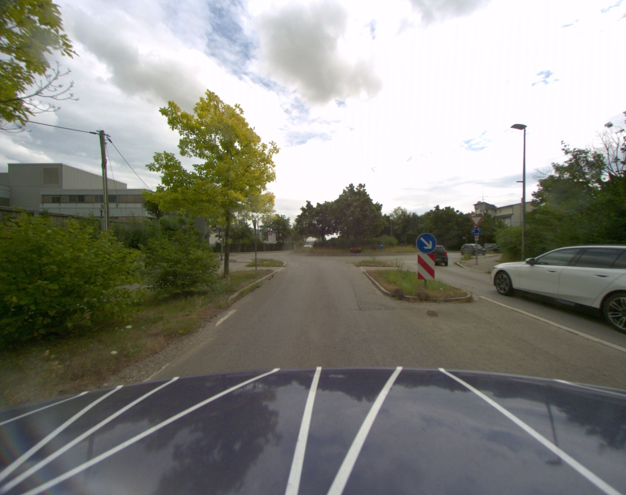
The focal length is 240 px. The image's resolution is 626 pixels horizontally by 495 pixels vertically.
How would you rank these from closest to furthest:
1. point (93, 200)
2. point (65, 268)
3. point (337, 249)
point (65, 268)
point (337, 249)
point (93, 200)

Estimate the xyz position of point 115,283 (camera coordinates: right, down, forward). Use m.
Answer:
(-3.68, 0.68, 4.59)

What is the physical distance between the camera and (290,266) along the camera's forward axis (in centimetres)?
1730

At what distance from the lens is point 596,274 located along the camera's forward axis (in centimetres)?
428

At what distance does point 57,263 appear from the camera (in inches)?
150

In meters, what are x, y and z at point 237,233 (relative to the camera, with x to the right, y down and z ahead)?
(-13.80, -2.54, 44.60)

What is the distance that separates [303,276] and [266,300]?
203 inches

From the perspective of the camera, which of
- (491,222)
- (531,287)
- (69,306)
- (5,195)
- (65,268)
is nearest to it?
(65,268)

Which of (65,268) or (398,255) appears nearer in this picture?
(65,268)

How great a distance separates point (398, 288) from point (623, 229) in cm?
780

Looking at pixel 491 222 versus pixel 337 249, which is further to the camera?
pixel 491 222

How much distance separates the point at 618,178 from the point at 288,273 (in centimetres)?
1432

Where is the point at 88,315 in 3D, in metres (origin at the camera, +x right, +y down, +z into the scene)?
(-3.61, 1.09, 3.96)

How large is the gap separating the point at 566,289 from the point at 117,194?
6314 cm

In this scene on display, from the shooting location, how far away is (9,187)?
53318 mm

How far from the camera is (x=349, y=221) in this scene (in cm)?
3644

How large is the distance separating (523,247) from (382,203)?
19.1m

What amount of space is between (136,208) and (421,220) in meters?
61.1

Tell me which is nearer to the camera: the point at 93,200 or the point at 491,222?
the point at 491,222

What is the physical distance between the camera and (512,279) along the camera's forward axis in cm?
638

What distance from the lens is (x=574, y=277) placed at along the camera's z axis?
4.66 m

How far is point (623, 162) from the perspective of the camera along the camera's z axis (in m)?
8.08

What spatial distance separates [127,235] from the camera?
14.0 meters
